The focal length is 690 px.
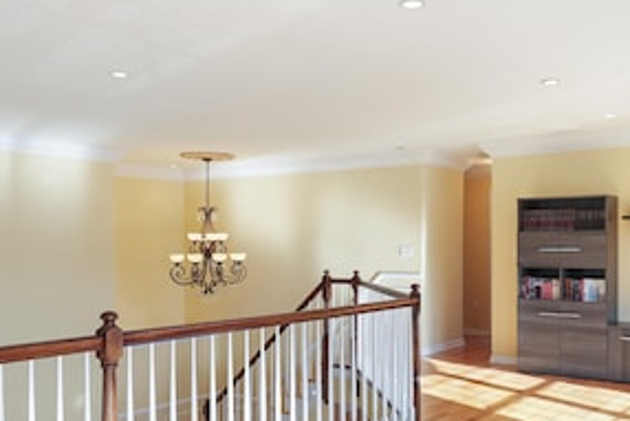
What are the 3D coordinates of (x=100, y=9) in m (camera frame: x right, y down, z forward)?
(-1.02, -0.96, 3.46)

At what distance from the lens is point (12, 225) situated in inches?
284

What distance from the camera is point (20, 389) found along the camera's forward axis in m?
6.69

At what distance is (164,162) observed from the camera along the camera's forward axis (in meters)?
9.33

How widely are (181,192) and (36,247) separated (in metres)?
2.95

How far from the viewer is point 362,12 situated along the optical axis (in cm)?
341

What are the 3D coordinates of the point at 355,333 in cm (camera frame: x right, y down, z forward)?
(27, 81, 445)

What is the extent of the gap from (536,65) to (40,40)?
291cm

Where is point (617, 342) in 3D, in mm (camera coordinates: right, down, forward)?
(2887, 1258, 6351)

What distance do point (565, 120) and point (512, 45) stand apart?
2516 mm

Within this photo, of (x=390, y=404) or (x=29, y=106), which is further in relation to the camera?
(x=29, y=106)

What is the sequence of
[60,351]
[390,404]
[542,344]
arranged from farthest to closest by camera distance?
1. [542,344]
2. [390,404]
3. [60,351]

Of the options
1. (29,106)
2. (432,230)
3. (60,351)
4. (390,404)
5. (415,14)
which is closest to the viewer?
(60,351)

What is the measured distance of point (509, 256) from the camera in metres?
7.65

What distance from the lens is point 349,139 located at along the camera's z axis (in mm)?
7343

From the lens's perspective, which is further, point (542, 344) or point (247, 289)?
point (247, 289)

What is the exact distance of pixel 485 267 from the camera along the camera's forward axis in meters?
9.75

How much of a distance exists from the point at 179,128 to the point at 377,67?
2805mm

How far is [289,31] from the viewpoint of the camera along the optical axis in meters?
3.72

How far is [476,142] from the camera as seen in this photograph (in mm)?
7561

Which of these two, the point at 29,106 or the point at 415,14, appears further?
the point at 29,106

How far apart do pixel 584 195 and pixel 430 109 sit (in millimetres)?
2349

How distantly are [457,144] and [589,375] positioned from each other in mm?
2859
